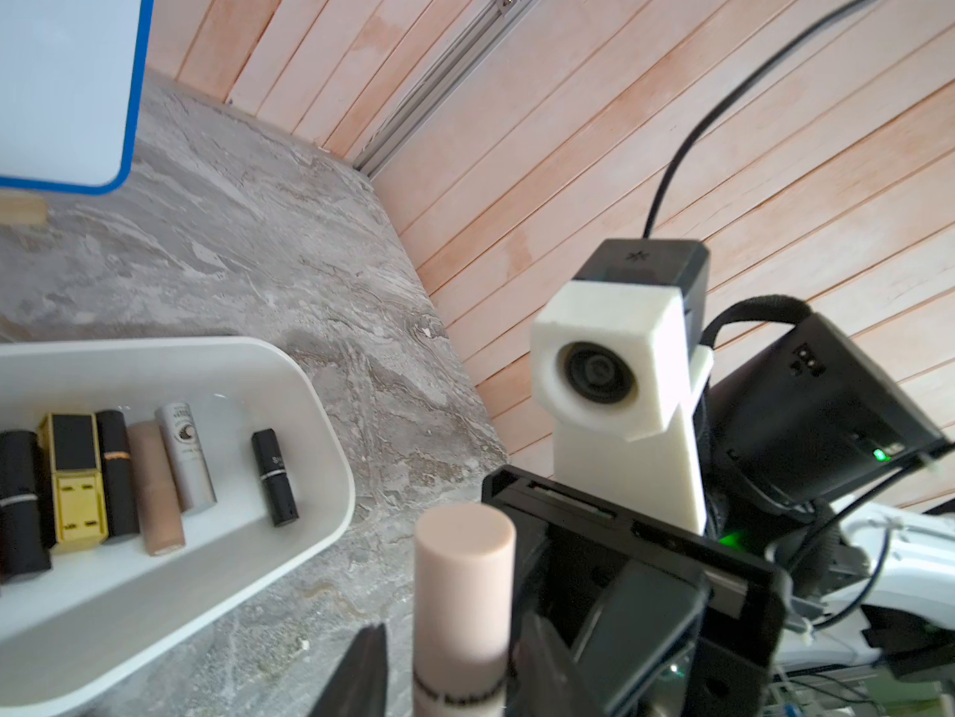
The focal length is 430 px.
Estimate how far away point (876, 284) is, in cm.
54.7
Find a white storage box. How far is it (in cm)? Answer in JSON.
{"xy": [4, 663], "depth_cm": 21.2}
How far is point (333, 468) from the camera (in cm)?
36.5
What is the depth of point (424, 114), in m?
0.739
